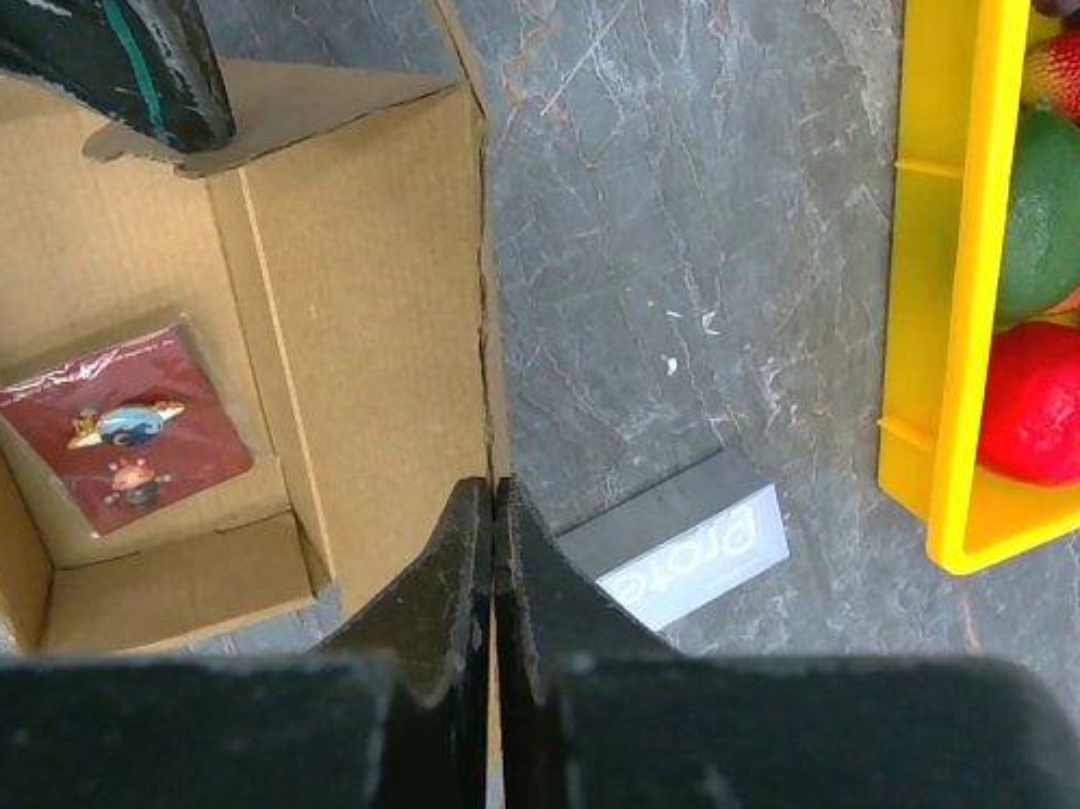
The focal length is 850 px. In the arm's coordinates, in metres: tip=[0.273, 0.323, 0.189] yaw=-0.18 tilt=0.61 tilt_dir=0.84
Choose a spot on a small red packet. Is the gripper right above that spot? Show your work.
Small red packet: at (129, 421)
Going straight down, the gripper lands at: (429, 419)
Error right in the picture ≈ -0.070 m
Error up in the picture ≈ -0.039 m
Picture right, in the arm's axes = (cos(yaw), sin(yaw)) = (cos(-0.18), sin(-0.18)) = (0.984, -0.179)
Picture up, in the arm's axes = (-sin(yaw), cos(yaw)) = (0.179, 0.984)
Move = error right × picture right + error up × picture up = -0.070 × (0.984, -0.179) + (-0.039) × (0.179, 0.984) = (-0.076, -0.026) m
Target = tip + move = (0.273, 0.323) + (-0.076, -0.026) = (0.197, 0.297) m
Length of the move = √((-0.076)² + (-0.026)²) = 0.080 m
Lined up (within 0.02 m)? 0.080 ≥ 0.02, so no
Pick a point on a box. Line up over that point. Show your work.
Box: at (972, 24)
Going straight down, the gripper lands at: (429, 419)
Error right in the picture ≈ 0.231 m
Error up in the picture ≈ 0.084 m
Picture right, in the arm's axes = (cos(yaw), sin(yaw)) = (cos(-0.18), sin(-0.18)) = (0.984, -0.179)
Picture up, in the arm's axes = (-sin(yaw), cos(yaw)) = (0.179, 0.984)
Move = error right × picture right + error up × picture up = 0.231 × (0.984, -0.179) + 0.084 × (0.179, 0.984) = (0.242, 0.041) m
Target = tip + move = (0.273, 0.323) + (0.242, 0.041) = (0.515, 0.364) m
Length of the move = √(0.242² + 0.041²) = 0.245 m
Lined up already (within 0.02 m)? 0.245 ≥ 0.02, so no
